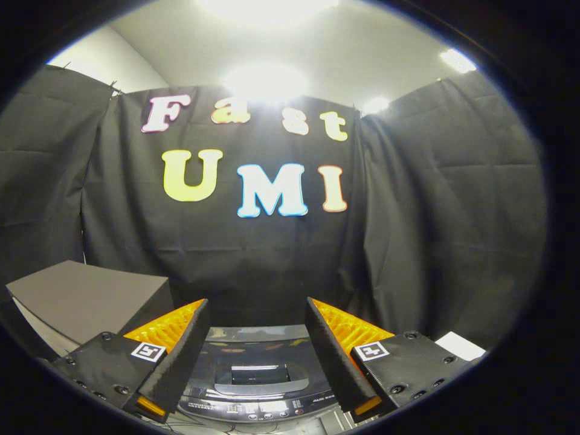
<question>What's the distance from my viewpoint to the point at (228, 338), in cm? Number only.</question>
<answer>41.2</answer>
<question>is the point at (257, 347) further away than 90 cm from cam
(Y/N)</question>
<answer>N</answer>
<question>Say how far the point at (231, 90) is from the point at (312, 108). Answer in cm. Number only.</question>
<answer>57.1</answer>
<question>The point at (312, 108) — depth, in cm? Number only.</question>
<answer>119.6</answer>
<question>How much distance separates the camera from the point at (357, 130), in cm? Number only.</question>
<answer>125.2</answer>
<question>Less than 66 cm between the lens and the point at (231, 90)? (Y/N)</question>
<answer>N</answer>
